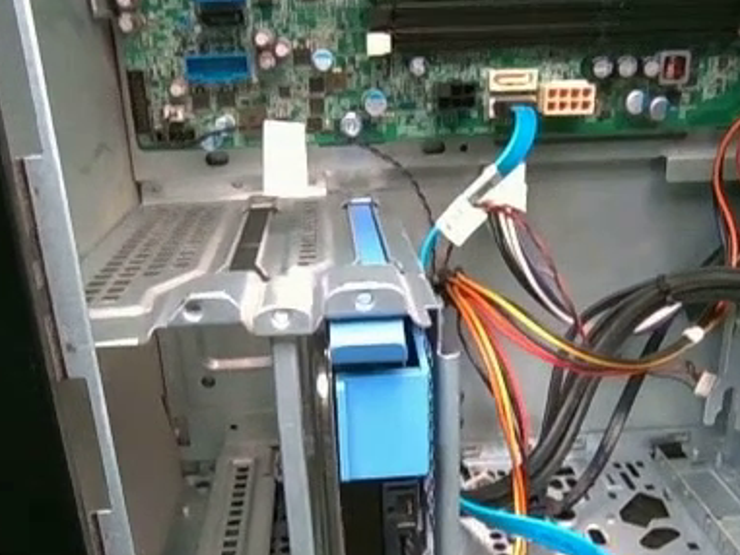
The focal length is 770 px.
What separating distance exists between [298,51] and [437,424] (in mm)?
158

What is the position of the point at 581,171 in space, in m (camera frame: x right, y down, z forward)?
(0.087, -0.043, 0.321)

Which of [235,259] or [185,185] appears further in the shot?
[185,185]

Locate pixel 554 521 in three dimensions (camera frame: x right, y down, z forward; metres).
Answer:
(0.077, 0.102, 0.313)

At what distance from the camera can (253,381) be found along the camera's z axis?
1.112 ft

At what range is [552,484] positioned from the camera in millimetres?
343

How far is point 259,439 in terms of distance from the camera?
34.5cm

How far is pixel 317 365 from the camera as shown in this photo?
0.18m

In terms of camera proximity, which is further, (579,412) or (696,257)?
(696,257)

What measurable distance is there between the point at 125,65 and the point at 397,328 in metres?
0.17

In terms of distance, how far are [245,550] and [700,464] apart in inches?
8.50

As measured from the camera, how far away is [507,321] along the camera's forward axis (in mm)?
264

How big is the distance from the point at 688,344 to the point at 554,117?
0.10 meters

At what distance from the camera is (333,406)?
17.6 cm

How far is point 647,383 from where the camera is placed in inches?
13.93

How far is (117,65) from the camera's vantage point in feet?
0.94

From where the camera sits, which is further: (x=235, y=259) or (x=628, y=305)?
(x=628, y=305)

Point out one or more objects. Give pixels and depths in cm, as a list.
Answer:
- disk (383, 435): 17.6 cm
